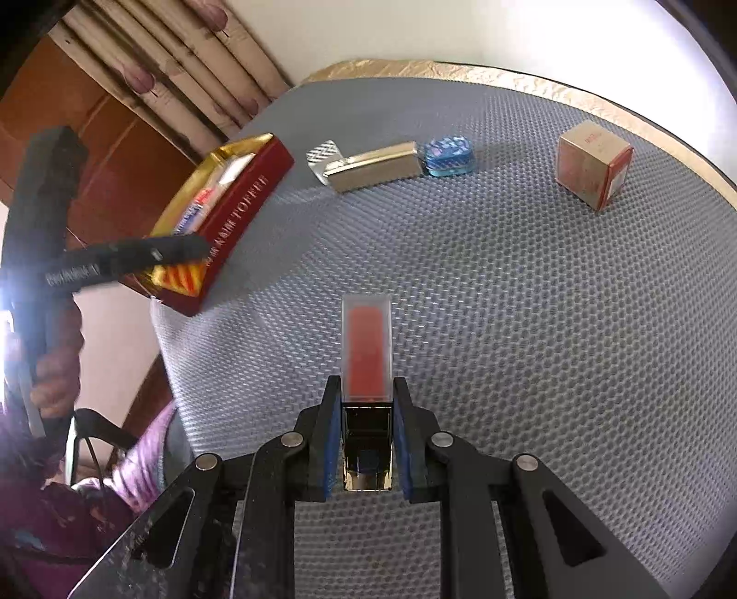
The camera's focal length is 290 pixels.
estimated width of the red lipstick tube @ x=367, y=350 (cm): 1.8
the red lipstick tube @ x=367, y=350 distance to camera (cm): 10.3
